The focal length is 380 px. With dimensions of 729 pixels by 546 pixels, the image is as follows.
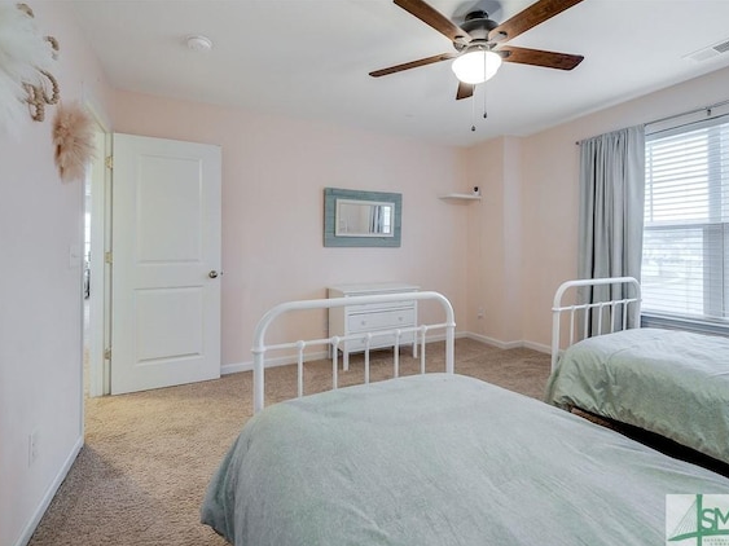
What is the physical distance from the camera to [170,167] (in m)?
3.11

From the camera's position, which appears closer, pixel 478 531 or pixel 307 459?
pixel 478 531

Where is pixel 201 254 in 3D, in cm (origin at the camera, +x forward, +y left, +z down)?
(322, 135, -15)

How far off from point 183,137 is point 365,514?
11.3ft

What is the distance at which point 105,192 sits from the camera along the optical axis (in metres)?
2.96

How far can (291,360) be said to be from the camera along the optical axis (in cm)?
377

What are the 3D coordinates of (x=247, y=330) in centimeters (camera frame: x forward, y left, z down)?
(360, 108, 54)

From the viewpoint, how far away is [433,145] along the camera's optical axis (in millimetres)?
4490

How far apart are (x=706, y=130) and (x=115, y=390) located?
484cm

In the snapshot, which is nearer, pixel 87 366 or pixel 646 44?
pixel 646 44

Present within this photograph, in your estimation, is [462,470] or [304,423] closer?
[462,470]

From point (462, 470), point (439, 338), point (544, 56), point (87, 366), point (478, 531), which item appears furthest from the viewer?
point (439, 338)

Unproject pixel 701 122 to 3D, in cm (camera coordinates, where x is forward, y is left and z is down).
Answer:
(265, -249, -111)

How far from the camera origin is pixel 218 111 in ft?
11.3

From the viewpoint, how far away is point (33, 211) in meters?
1.60

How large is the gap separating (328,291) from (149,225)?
1.68 m

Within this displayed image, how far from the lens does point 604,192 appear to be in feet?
10.7

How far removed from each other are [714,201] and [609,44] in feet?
4.65

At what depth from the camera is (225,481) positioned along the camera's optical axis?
1193 millimetres

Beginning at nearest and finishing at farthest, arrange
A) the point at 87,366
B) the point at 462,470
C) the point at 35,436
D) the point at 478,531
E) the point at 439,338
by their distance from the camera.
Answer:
the point at 478,531
the point at 462,470
the point at 35,436
the point at 87,366
the point at 439,338

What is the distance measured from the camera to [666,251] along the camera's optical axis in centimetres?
294

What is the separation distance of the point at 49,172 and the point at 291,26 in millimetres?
1452

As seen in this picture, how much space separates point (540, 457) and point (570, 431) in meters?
0.21
